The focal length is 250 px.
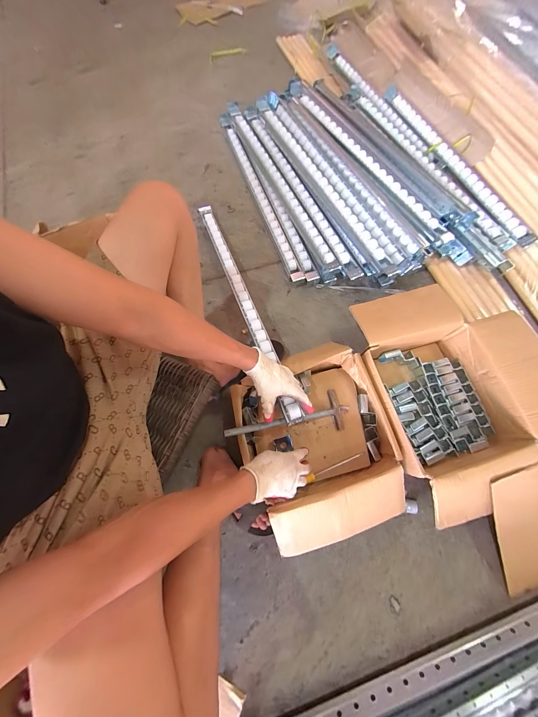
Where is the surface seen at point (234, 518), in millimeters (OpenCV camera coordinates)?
(-84, 392, 603)

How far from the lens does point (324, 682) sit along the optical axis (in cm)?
52.5

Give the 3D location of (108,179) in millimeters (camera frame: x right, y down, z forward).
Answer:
(-685, -766, 1052)

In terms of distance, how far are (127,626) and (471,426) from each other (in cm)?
81.9

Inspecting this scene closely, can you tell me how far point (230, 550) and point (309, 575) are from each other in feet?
0.647

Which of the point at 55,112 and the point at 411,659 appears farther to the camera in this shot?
the point at 55,112

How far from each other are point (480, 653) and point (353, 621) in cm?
26.0

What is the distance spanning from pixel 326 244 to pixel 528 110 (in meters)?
1.029

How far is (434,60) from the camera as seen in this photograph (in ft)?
3.774

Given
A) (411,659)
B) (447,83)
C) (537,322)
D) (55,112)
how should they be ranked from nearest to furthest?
(411,659), (537,322), (447,83), (55,112)

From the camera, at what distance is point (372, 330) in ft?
2.108

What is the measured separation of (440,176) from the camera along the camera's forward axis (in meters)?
0.880

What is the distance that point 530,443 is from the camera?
573 mm

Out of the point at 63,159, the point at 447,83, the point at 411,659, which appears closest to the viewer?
the point at 411,659

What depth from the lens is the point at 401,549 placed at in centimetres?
61.2

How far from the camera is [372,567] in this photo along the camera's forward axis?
1.952ft

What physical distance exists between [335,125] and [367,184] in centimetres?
29.9

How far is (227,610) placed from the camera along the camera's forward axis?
22.08 inches

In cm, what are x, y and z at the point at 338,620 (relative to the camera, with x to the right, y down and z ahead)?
(15.9, 59.7, 56.1)

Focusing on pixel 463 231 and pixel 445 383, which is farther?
pixel 463 231

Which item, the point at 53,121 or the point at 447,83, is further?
the point at 53,121

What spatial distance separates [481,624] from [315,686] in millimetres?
400

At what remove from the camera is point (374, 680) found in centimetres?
51.6
